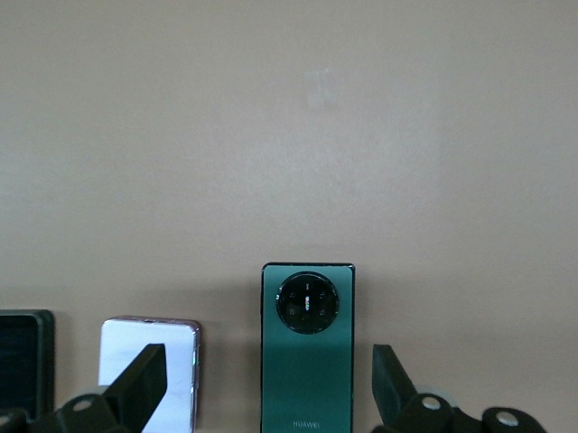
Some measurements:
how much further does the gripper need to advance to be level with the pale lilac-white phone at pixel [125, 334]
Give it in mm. 98 mm.
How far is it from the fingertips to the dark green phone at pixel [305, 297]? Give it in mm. 89 mm.
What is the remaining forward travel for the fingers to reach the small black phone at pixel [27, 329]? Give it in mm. 101 mm.
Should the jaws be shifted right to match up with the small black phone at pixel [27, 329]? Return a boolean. False
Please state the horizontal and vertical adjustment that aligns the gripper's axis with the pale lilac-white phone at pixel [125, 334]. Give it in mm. Left: 117 mm, then down: 33 mm.
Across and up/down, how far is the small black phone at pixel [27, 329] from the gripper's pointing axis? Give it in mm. Left: 194 mm, then down: 31 mm.
